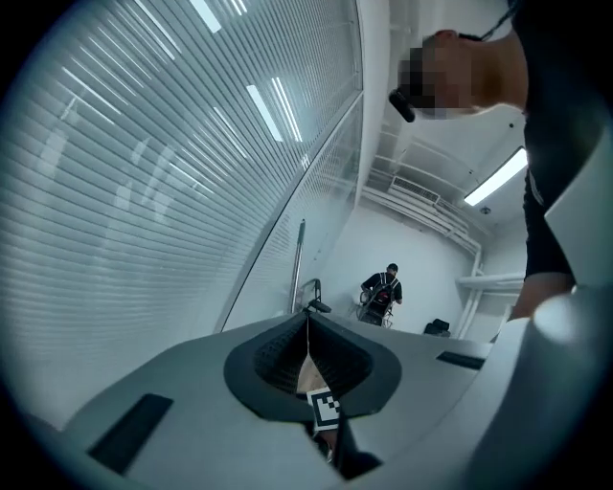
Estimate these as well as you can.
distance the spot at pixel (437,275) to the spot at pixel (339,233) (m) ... 2.23
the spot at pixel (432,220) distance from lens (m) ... 2.14
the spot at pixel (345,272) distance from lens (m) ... 2.64
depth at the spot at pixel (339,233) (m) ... 2.48
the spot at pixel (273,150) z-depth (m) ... 0.43
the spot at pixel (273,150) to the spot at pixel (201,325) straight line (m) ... 0.72
